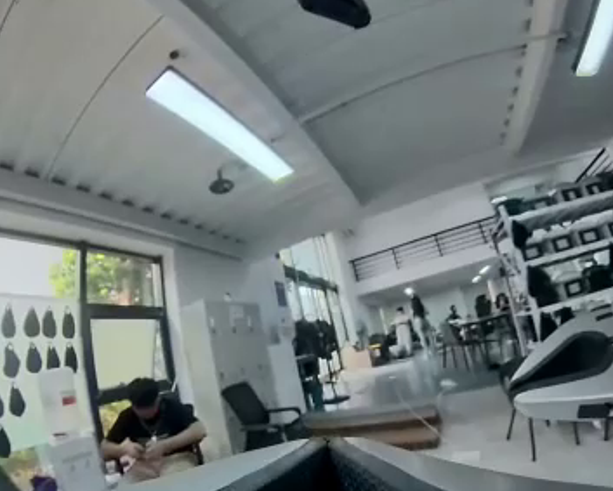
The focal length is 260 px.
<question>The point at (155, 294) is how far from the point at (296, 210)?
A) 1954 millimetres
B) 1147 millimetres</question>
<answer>A) 1954 millimetres</answer>
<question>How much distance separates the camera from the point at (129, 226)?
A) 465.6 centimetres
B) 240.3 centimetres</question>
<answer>B) 240.3 centimetres</answer>
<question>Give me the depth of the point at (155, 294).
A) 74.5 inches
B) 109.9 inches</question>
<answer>B) 109.9 inches</answer>
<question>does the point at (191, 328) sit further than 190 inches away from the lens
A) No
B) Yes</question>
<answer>A) No</answer>
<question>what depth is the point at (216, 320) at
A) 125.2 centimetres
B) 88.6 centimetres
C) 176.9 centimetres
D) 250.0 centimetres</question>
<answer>D) 250.0 centimetres</answer>
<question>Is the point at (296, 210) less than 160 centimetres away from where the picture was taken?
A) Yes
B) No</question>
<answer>B) No</answer>
